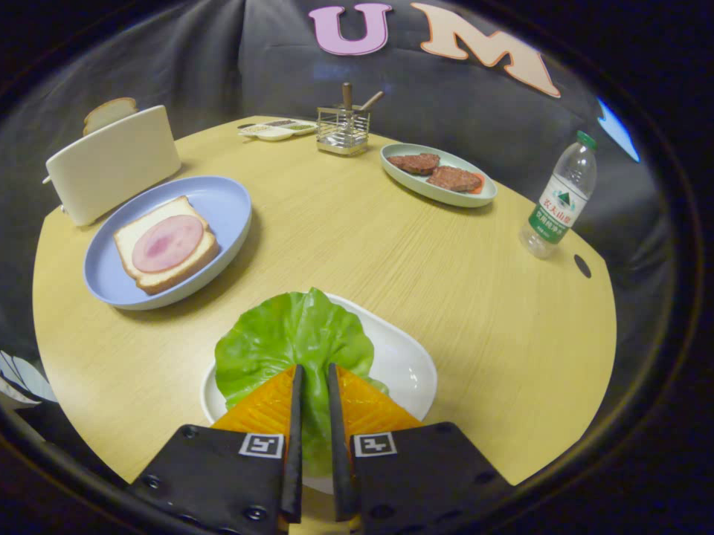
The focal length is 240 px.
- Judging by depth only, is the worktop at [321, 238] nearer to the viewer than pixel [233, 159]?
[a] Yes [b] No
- a
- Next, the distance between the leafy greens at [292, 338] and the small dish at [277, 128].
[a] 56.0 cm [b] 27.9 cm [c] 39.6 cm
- a
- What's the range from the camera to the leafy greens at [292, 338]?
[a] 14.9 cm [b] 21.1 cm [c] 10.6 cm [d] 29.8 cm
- a
